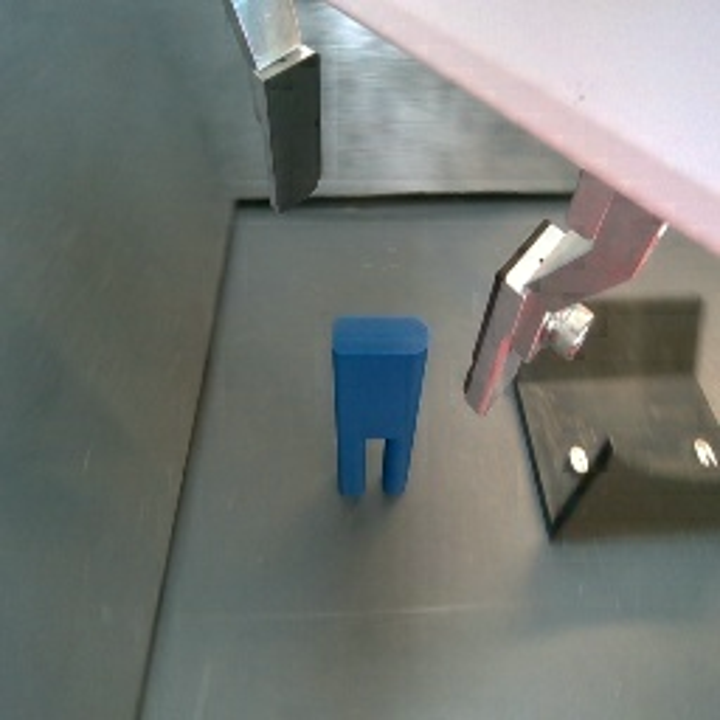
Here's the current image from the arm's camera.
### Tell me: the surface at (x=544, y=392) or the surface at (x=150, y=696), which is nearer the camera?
the surface at (x=150, y=696)

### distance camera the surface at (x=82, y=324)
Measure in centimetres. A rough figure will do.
roughly 23 cm

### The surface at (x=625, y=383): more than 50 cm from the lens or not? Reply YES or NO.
NO

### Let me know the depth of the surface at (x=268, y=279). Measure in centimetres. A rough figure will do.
roughly 34 cm

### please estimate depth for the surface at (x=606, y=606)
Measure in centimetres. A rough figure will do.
roughly 23 cm

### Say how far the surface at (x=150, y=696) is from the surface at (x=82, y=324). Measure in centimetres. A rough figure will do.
roughly 14 cm

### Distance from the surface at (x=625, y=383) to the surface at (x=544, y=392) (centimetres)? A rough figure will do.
roughly 5 cm

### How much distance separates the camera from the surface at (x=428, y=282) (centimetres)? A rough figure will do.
roughly 34 cm

